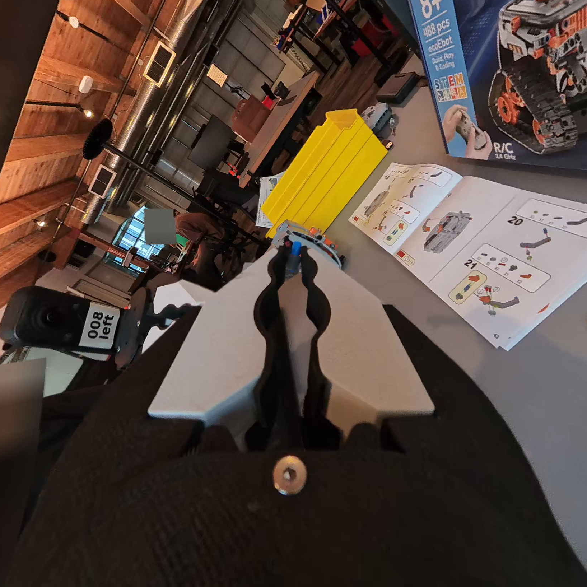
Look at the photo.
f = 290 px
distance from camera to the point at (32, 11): 1.944 m.
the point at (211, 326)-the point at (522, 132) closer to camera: The point at (211, 326).
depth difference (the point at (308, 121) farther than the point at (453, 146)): 3.423 m.
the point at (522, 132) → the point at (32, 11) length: 3.292 m.
